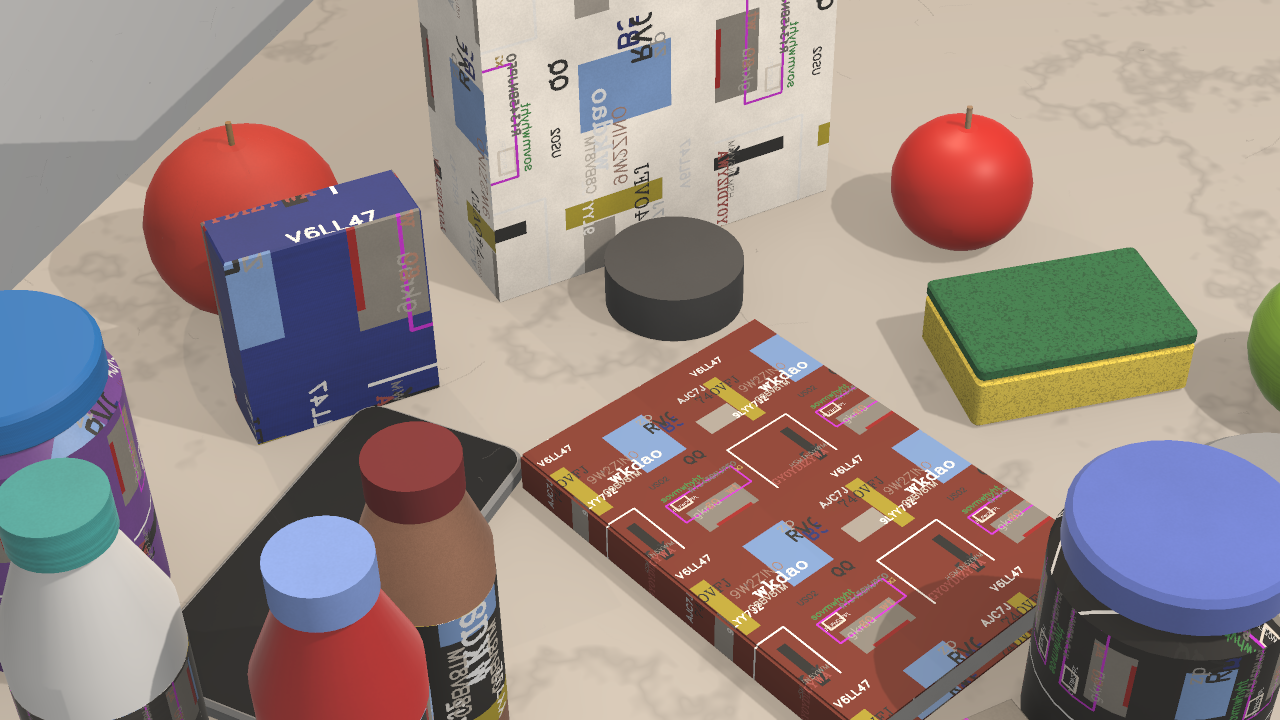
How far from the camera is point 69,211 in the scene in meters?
1.151

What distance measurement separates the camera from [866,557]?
66.1cm

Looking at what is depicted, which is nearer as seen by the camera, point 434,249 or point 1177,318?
point 1177,318

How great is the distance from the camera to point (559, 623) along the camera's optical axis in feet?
2.171

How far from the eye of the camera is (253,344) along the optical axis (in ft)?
2.310

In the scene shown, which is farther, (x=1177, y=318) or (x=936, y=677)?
(x=1177, y=318)

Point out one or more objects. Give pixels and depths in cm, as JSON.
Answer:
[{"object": "box", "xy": [323, 304], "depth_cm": 70.8}, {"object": "bottle", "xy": [87, 606], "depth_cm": 49.9}]

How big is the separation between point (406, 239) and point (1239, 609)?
1.080ft

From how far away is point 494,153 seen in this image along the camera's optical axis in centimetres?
75.3

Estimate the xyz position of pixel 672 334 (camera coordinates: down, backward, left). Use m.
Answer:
(-0.010, -0.777, -0.013)

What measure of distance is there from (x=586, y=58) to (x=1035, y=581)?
0.881 feet

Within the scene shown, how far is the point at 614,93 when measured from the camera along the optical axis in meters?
0.766

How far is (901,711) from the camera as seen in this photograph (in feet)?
2.022

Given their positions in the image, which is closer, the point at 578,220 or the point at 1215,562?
the point at 1215,562

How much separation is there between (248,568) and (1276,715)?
1.163 feet

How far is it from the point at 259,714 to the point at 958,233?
39.7cm

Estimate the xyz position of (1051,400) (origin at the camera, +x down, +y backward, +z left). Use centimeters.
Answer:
(1.6, -73.6, -15.9)

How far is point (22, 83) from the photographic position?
1.081 metres
